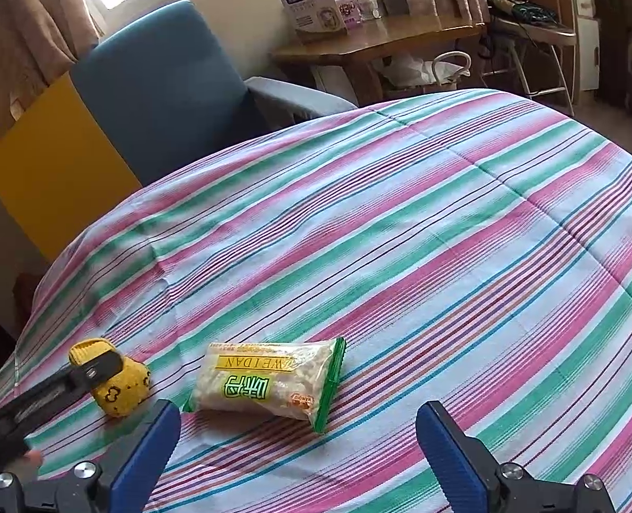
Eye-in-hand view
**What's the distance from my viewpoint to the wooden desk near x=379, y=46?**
24.6 inches.

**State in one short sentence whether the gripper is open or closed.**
The gripper is open.

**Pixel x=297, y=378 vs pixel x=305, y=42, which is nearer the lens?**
Pixel x=297, y=378.

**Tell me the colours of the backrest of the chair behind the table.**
Dark blue-grey and yellow

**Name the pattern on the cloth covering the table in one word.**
Striped

